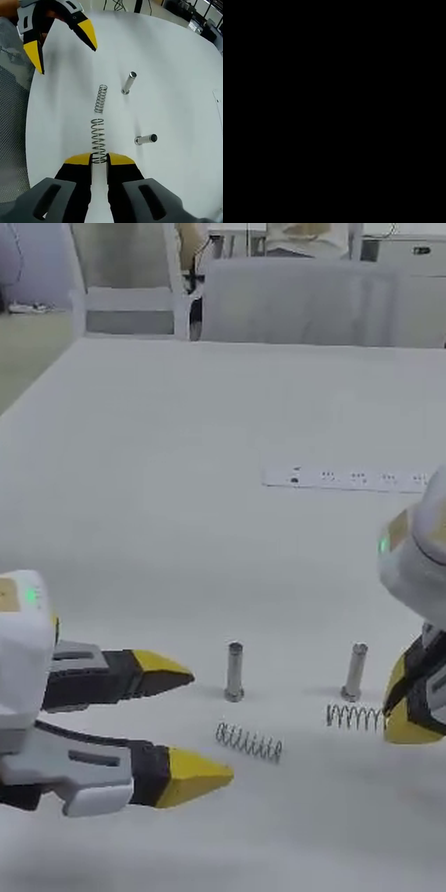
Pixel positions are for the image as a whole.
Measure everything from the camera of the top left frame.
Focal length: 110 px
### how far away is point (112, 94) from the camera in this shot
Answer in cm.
Its depth is about 21 cm.

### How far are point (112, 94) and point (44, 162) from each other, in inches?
About 7 in apart.

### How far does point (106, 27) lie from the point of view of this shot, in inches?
Looks like 11 in.

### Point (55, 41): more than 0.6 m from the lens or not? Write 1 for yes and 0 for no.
0

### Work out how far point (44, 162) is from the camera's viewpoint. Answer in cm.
Point (44, 162) sits about 16 cm away.

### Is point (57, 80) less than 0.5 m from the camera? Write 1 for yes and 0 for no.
1

